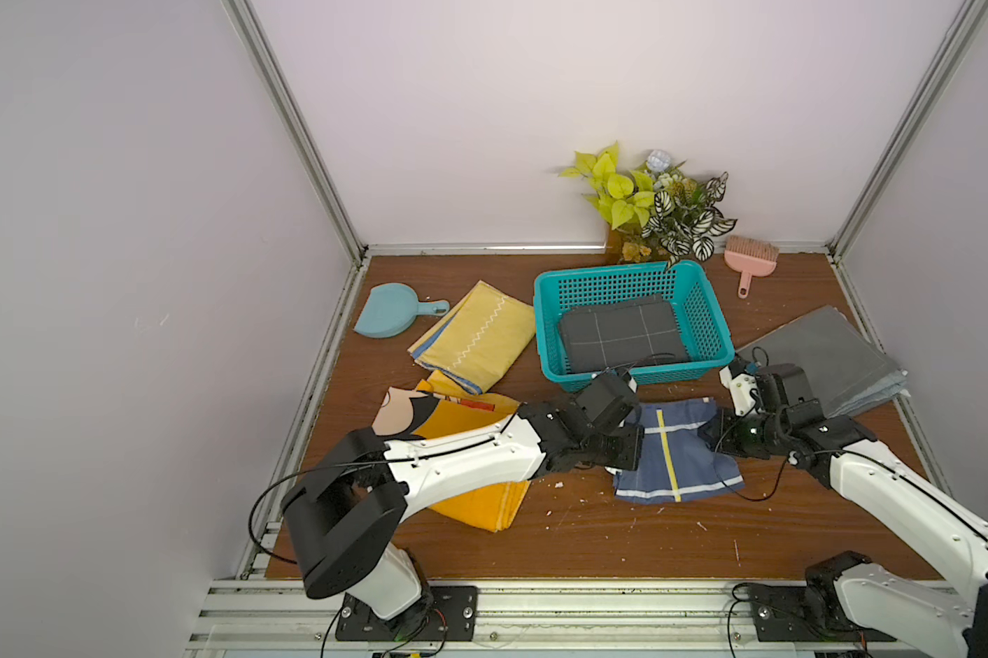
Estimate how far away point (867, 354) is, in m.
1.021
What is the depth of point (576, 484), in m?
0.877
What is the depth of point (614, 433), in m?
0.684
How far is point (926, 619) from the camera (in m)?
0.511
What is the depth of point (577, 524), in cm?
83.4
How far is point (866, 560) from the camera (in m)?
0.654
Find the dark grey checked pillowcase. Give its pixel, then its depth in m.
(641, 331), 1.062 m
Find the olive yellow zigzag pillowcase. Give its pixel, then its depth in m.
(472, 343), 1.051 m
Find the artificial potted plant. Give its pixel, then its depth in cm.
(643, 227), 92.6 cm
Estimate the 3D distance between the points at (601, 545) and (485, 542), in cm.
18.8
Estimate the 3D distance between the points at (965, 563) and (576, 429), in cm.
39.7
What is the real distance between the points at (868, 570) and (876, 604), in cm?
5.7
